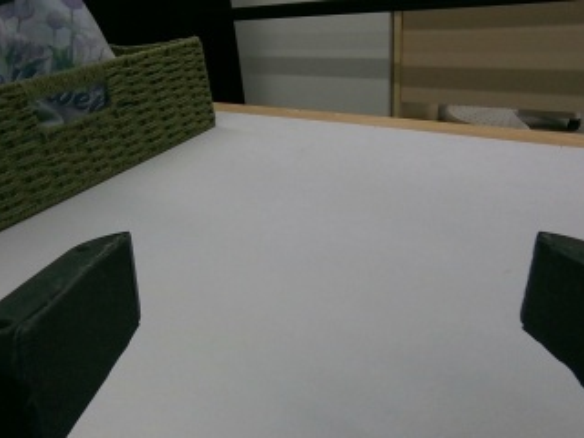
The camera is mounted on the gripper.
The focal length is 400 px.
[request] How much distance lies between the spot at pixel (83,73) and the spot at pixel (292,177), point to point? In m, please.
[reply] ~0.241 m.
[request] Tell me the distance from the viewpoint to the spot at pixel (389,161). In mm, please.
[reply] ~404 mm.
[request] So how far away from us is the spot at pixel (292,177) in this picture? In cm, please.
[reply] ~39.5 cm.
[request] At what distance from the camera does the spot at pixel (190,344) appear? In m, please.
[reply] ~0.225 m.
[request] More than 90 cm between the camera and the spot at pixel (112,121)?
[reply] No.
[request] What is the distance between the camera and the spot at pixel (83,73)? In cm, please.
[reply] ~40.4 cm.
